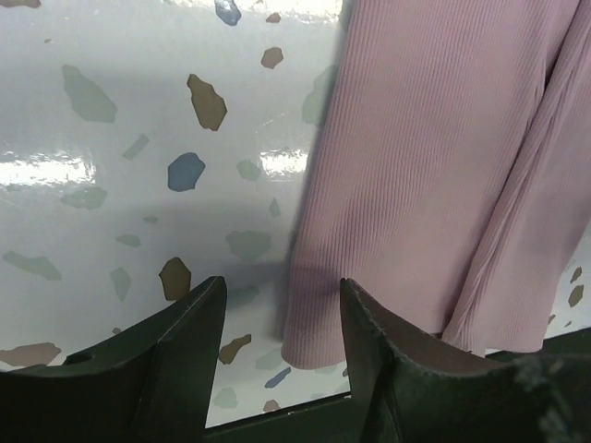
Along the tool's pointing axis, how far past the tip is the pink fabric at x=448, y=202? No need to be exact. 0.05 m or so.
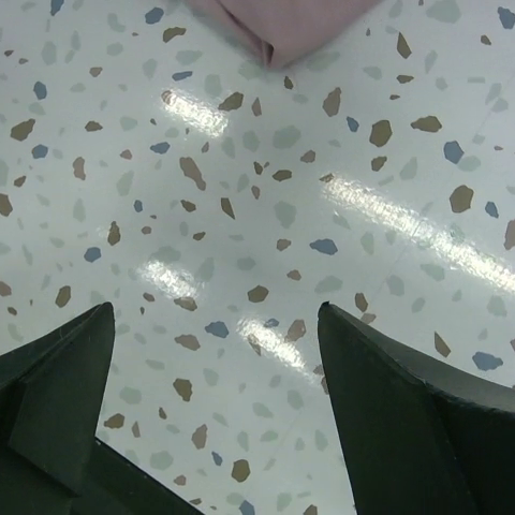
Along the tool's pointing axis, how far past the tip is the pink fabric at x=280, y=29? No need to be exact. 0.25 m or so.
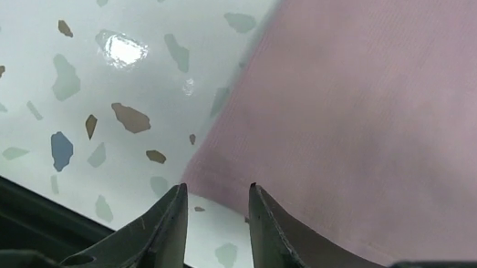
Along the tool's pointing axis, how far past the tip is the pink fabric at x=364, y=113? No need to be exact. 0.04 m or so.
